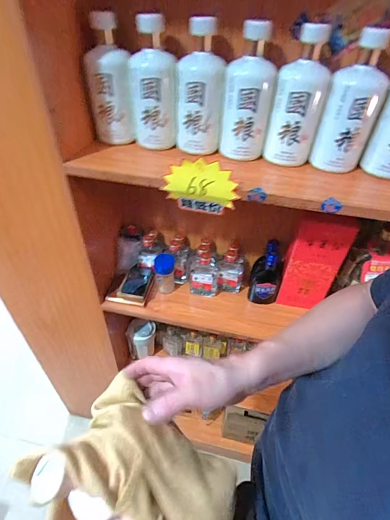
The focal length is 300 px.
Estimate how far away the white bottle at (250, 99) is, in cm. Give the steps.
Endpoints: (259, 19), (242, 161)
Physical size ≈ 23.4 cm
Size in the image = √((259 − 242)² + (161 − 19)²) = 143 px
Depth = focal length × physical size ÷ size in the image = 300 × 23.4 ÷ 143 = 49.1 cm
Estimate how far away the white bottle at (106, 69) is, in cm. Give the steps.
Endpoints: (102, 11), (112, 145)
Physical size ≈ 23.5 cm
Size in the image = √((112 − 102)² + (145 − 11)²) = 134 px
Depth = focal length × physical size ÷ size in the image = 300 × 23.5 ÷ 134 = 52.6 cm
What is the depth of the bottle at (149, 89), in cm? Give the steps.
Endpoints: (151, 12), (153, 149)
Physical size ≈ 23.4 cm
Size in the image = √((153 − 151)² + (149 − 12)²) = 137 px
Depth = focal length × physical size ÷ size in the image = 300 × 23.4 ÷ 137 = 51.2 cm
